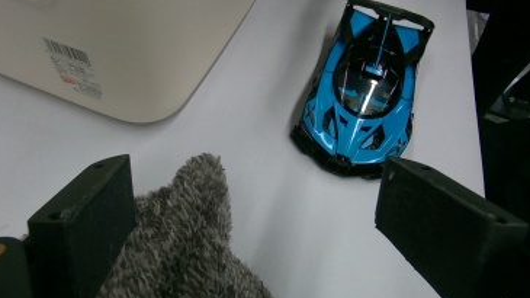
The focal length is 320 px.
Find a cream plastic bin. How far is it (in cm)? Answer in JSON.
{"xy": [113, 41], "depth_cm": 14.1}
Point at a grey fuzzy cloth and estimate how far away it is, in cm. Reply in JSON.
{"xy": [179, 282], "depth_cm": 11.5}
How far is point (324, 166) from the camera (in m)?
0.195
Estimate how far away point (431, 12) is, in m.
0.308
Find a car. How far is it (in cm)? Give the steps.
Location: (350, 133)
Edge pixels: (316, 71), (411, 107)
Size in the image = sqrt((411 - 316)^2 + (107 - 71)^2) = 102 px
Physical size: about 6.5 cm
Distance from the camera = focal length * physical size / size in the image = 320 * 6.5 / 102 = 20.4 cm
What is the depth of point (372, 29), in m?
0.233
